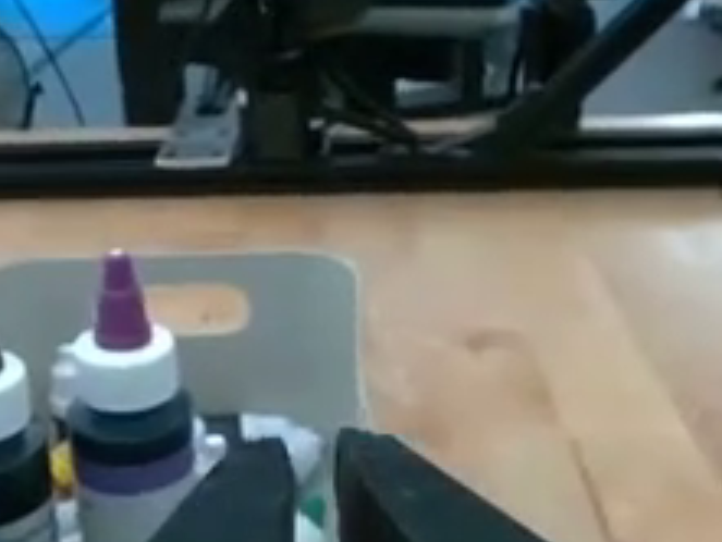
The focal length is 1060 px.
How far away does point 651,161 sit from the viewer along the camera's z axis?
697mm

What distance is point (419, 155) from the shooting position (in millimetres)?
704

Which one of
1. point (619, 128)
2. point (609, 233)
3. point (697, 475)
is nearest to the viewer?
point (697, 475)

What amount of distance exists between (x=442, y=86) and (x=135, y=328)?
0.73 m

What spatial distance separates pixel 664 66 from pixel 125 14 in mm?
2516

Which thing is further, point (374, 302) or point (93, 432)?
point (374, 302)

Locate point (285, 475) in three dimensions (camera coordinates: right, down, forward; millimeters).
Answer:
(-7, 18, 94)

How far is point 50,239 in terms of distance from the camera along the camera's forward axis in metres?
0.62

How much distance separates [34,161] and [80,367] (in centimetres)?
50.0

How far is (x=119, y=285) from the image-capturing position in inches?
10.45

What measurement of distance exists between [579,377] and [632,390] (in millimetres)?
22

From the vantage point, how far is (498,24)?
0.90 m

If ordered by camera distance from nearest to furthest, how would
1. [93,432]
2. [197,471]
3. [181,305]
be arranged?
[93,432]
[197,471]
[181,305]

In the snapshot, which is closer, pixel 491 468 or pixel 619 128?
pixel 491 468

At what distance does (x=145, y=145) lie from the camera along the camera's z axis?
2.415 feet

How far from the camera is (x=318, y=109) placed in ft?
2.32

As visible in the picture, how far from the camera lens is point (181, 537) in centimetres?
7.9

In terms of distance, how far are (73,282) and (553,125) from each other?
1.301 ft

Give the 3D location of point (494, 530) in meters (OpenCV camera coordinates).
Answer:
(0.010, 0.020, 0.083)

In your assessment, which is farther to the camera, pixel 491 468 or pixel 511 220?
pixel 511 220

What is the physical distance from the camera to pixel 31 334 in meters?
0.37

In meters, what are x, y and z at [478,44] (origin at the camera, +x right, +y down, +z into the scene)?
(0.096, -0.192, 0.922)

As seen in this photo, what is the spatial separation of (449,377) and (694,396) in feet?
0.32
